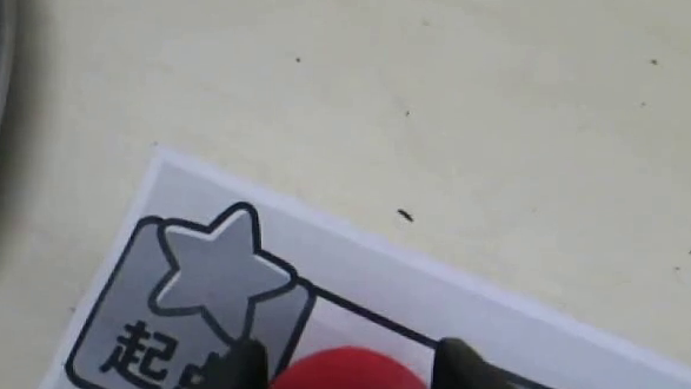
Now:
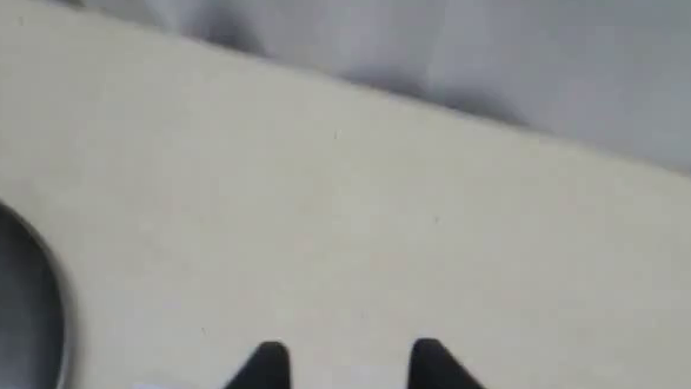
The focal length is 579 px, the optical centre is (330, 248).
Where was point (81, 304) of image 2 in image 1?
out of view
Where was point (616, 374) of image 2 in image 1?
out of view
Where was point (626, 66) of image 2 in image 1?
out of view
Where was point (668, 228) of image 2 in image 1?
out of view
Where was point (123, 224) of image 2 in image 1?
out of view
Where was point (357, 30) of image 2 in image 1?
out of view
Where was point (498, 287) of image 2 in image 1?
out of view
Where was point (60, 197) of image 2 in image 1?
out of view
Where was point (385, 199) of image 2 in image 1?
out of view
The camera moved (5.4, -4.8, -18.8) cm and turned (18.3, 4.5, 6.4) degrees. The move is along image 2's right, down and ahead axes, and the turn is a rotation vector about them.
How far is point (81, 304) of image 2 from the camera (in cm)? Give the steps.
Match in image 1: out of view, so can't triangulate
Depth ≈ 37.4 cm
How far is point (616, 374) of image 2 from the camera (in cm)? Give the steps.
Match in image 1: out of view, so can't triangulate
Depth ≈ 35.8 cm
